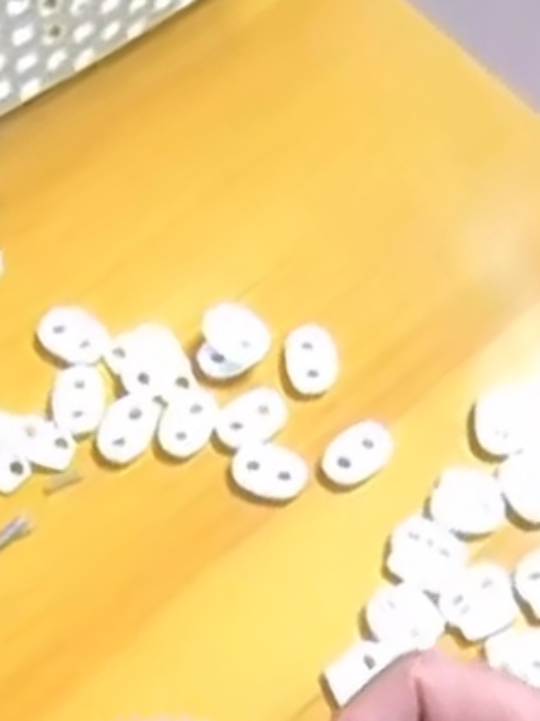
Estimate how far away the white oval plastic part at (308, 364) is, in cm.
41.0
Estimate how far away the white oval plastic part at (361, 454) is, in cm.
39.5
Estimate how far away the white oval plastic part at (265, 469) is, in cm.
39.1
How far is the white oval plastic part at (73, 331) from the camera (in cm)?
41.0
